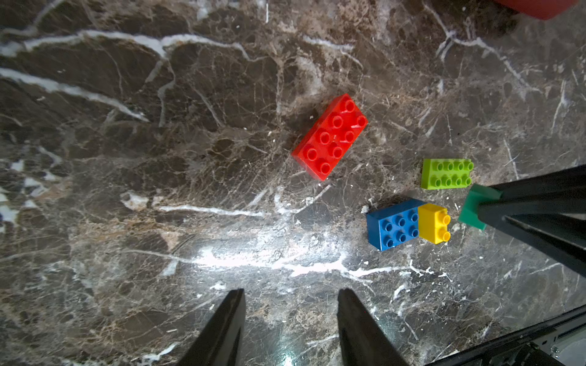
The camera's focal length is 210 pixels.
To slide the blue brick located at (x=393, y=223) to the nearest side edge of the photo, which way should it move, left or right?
(A) right
(B) left
Answer: A
Dragging the tiny yellow brick located at (x=434, y=217) to the right in the image: toward the centre or away from the centre?
(A) away from the centre
(B) toward the centre
Answer: A
Relative to the blue brick located at (x=393, y=223), does the gripper go toward or away from it when sliding slightly right in the camera's view?
(A) toward
(B) away from
Answer: A
If this image were projected onto a see-through screen, is the tiny yellow brick located at (x=434, y=217) on the right or left for viewers on the projector's side?
(A) left
(B) right
Answer: B
